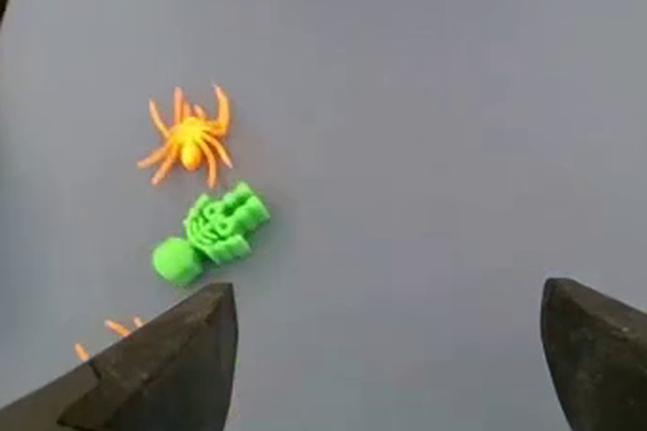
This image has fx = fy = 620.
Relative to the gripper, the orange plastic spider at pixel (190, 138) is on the left.
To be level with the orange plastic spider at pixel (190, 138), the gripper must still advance 9.1 centimetres.
